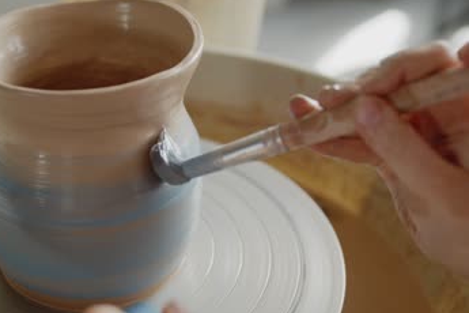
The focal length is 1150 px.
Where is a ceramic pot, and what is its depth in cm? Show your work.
Location: (86, 149)
Edge pixels: (78, 309), (91, 2)
Apparent size = sqrt((91 - 78)**2 + (309 - 2)**2) = 307 px
Real size ~ 17.1 cm
Distance from the camera = focal length * real size / apparent size = 1150 * 17.1 / 307 = 64.1 cm
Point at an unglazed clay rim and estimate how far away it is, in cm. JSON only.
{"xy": [98, 90], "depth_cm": 59.1}
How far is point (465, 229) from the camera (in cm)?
61.9
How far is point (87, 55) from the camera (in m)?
0.720
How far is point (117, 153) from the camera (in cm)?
62.4
